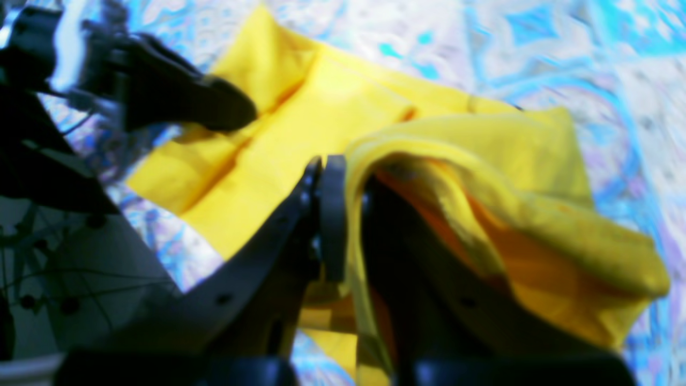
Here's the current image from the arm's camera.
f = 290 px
Input: Which is closer: the spot at pixel column 259, row 246, the spot at pixel column 87, row 83?
Output: The spot at pixel column 259, row 246.
Input: I'd like the distance from the camera to the spot at pixel column 349, row 371. Use centimeters.
Output: 21.3cm.
Input: Pick the nearer of the spot at pixel column 591, row 158 and the spot at pixel column 329, row 118.
Output: The spot at pixel column 591, row 158.
Input: What is the distance between the spot at pixel column 513, row 20 and the spot at pixel column 259, row 246, measured point to point? Use centimeters.
Output: 25.1cm.
Input: Determine whether the spot at pixel column 91, row 104 is positioned at a distance of less than 50cm from the camera. True or false?
Output: True.
Input: How far is the spot at pixel column 513, row 20 from where the picture was taken? Use centimeters.
Output: 21.8cm.
Input: Could you work out the distance between the spot at pixel column 91, row 104 and the spot at pixel column 87, row 83? Use centimeters.
Output: 1.5cm.
Input: Work out how far the spot at pixel column 591, row 158 is from the spot at pixel column 349, row 371. Use centimeters.
Output: 21.9cm.
